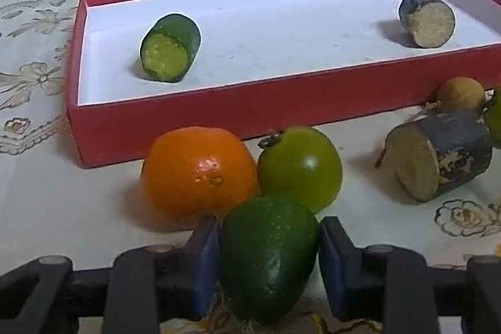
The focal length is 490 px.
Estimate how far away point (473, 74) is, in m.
0.267
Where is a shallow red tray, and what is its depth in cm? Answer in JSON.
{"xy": [222, 113], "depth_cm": 22.8}
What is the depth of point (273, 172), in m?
0.185
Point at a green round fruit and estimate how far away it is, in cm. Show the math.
Position in the image: (301, 169)
Opposite edges: (262, 150), (342, 182)
Span in pixels = sqrt((342 - 262)^2 + (182 - 150)^2) = 86 px
Real span: about 3.4 cm
Depth = focal length * real span / span in pixels = 490 * 3.4 / 86 = 19.4 cm
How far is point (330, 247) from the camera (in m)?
0.122
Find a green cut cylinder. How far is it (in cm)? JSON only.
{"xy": [169, 48], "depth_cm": 28.2}
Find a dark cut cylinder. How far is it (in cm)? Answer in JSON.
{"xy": [426, 19], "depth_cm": 32.3}
